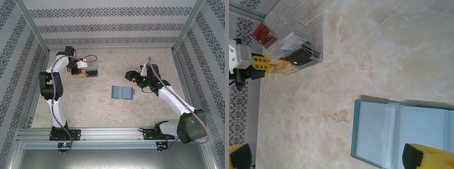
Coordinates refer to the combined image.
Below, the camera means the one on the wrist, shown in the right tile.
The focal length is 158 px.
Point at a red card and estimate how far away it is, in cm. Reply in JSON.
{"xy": [262, 33], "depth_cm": 40.8}
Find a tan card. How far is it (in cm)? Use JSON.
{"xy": [284, 66], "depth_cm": 45.2}
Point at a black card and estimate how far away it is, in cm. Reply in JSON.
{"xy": [301, 56], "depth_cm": 38.2}
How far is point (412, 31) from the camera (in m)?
0.23
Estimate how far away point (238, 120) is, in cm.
70.9
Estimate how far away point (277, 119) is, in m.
0.55
